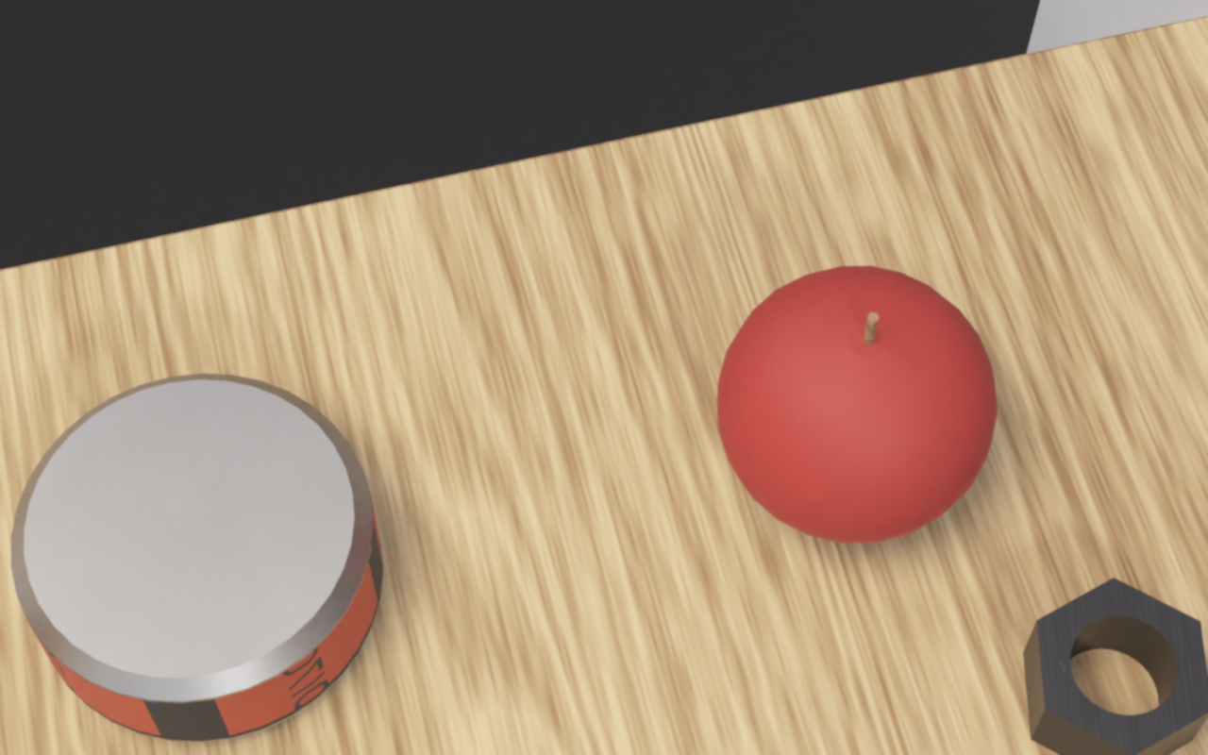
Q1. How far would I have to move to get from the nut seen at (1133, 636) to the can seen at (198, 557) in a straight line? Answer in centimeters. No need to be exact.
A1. 22 centimeters.

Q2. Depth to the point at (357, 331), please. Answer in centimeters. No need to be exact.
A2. 59 centimeters.

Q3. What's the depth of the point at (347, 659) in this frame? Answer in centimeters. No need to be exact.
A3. 53 centimeters.

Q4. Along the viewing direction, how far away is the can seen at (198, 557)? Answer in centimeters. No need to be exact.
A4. 52 centimeters.

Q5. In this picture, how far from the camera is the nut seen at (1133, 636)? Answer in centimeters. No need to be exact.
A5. 53 centimeters.

